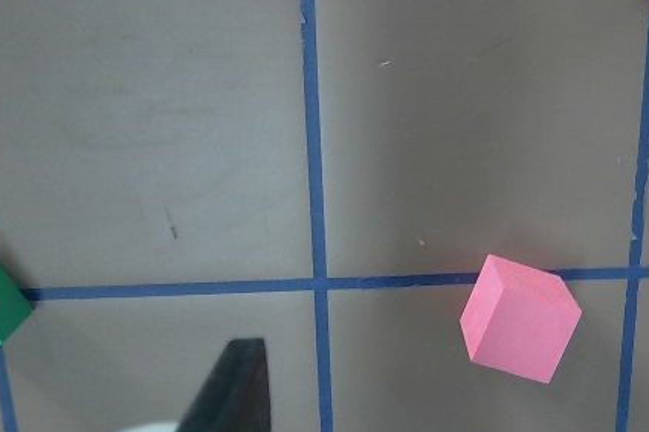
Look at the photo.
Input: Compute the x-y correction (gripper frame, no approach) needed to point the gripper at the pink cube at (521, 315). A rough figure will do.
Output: right 4 centimeters, down 12 centimeters
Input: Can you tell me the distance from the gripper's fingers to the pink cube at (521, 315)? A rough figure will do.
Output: ~33 centimeters
